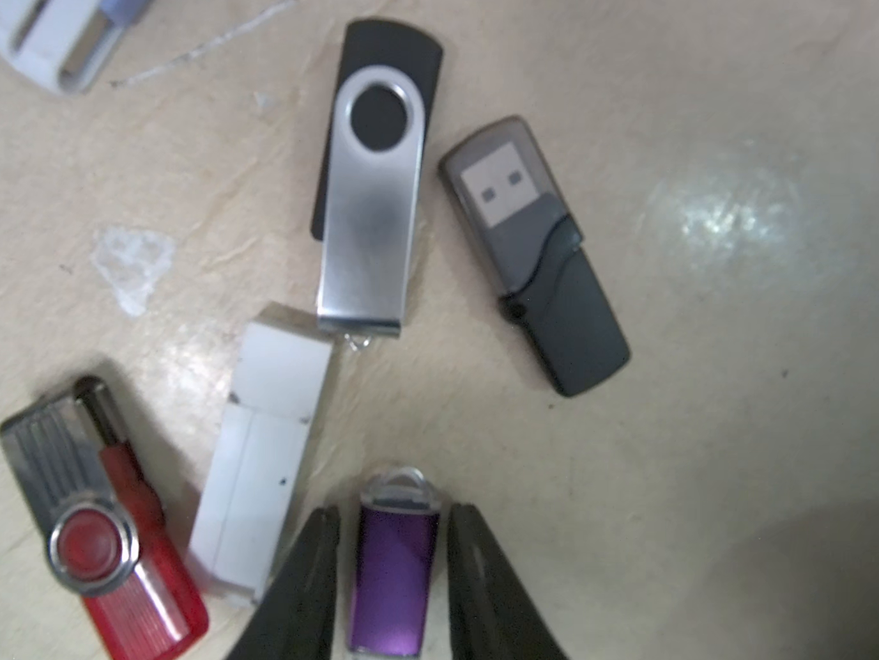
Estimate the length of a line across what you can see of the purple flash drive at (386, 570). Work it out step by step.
Actual span ≈ 1.6 cm
Edges: (356, 568), (430, 575)
Span in the image = √((430 - 356)² + (575 - 568)²) = 74 px
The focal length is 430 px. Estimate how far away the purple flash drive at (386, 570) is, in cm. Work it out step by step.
Depth = focal length · actual span / span in the image = 430 · 1.6 / 74 = 9.3 cm
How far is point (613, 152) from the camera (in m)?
0.094
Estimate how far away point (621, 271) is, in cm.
9.6
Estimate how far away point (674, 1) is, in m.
0.091
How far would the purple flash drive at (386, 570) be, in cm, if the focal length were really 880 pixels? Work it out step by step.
Depth = focal length · actual span / span in the image = 880 · 1.6 / 74 = 19.0 cm
